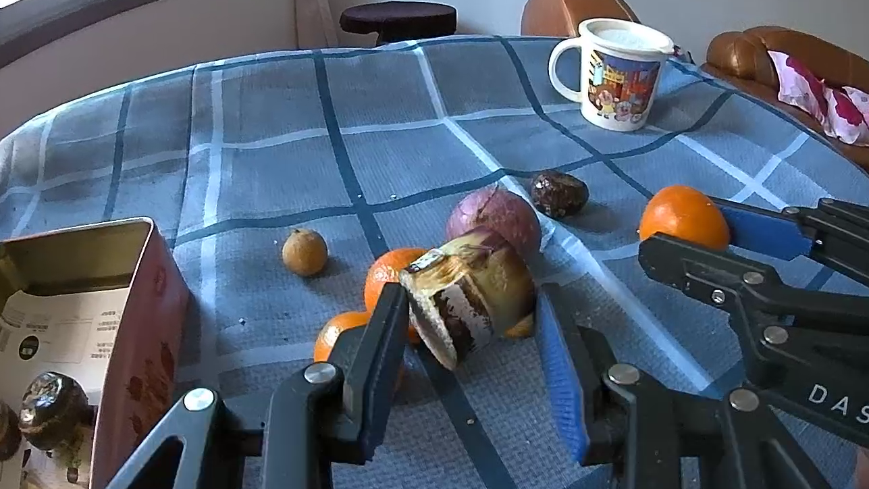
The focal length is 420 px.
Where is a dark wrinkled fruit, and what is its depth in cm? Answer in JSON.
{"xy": [558, 194], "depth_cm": 26.3}
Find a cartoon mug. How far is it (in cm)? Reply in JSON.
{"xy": [619, 83], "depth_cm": 37.0}
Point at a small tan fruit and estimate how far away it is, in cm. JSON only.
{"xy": [305, 252], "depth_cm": 20.5}
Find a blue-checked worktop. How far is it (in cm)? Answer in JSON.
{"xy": [275, 140], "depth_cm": 31.8}
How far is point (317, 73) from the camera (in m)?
0.37
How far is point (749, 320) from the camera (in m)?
0.09
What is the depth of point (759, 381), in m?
0.08
